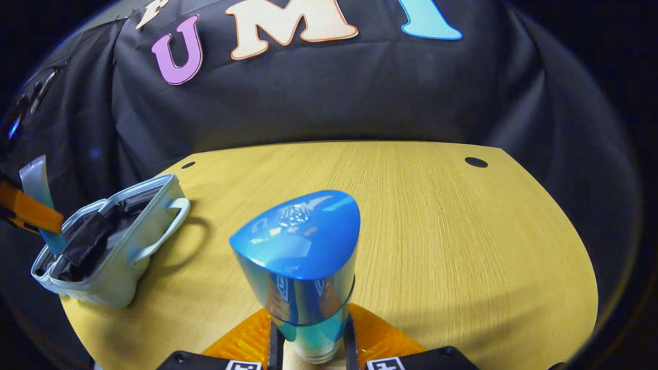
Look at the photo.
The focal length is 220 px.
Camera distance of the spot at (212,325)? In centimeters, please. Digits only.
15.5
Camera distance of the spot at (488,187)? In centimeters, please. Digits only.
33.1
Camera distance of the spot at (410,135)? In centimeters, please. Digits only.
58.2
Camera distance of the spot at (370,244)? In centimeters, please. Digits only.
25.1
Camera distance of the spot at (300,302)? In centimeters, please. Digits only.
6.0
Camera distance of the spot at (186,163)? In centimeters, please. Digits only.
71.0
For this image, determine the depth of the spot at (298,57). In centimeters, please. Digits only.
51.5
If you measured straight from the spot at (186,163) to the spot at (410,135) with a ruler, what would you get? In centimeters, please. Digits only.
77.8
